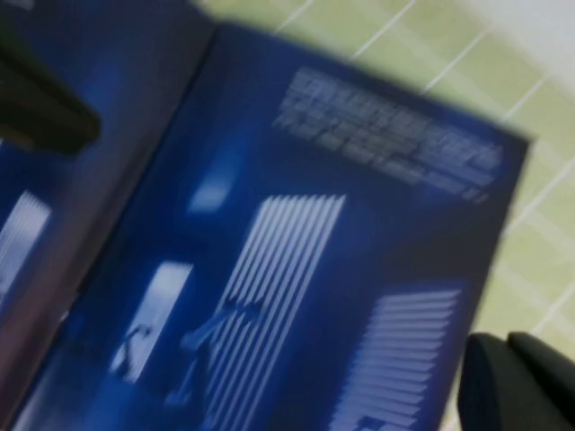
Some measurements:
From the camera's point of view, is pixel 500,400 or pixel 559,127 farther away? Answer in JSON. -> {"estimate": "pixel 559,127"}
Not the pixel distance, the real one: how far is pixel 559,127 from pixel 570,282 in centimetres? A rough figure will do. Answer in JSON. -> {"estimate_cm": 10}
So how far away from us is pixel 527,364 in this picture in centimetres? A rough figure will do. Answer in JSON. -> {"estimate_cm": 10}
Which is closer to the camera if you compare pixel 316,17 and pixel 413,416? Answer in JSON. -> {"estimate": "pixel 413,416"}
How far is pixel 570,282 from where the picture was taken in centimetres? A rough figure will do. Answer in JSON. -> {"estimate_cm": 32}
